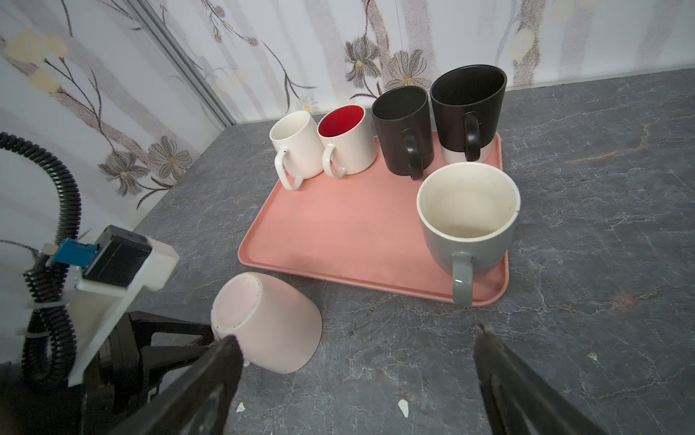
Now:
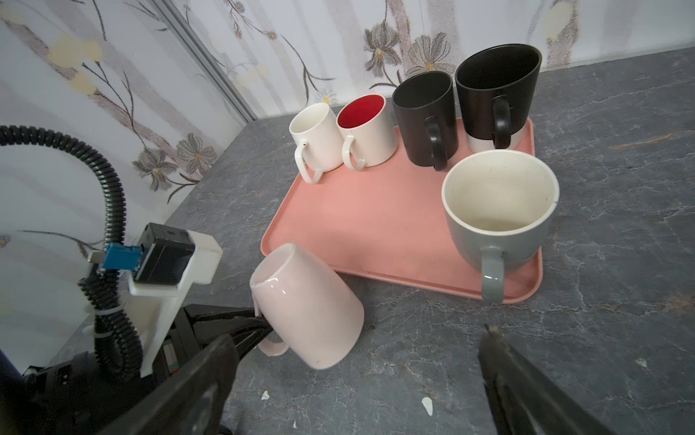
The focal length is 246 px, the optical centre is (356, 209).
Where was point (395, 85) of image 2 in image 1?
[375, 96]
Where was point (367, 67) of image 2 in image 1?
[348, 78]
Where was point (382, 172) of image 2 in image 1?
[362, 180]
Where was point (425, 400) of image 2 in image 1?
[401, 403]
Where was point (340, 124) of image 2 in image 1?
[321, 132]
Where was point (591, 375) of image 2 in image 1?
[550, 370]
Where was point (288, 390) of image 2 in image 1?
[264, 400]
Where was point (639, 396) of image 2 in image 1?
[591, 388]
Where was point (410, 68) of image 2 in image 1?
[389, 81]
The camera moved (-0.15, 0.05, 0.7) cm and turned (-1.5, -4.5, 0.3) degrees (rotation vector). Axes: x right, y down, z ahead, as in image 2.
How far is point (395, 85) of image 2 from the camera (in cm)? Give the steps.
Same point in image 1: (375, 96)
Lens distortion: small, but non-square pixels can throw off triangulation
Depth ≈ 56.7 cm
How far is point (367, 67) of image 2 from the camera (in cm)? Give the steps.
Same point in image 1: (348, 78)
Lens distortion: small, but non-square pixels can throw off triangulation
Depth ≈ 56.3 cm
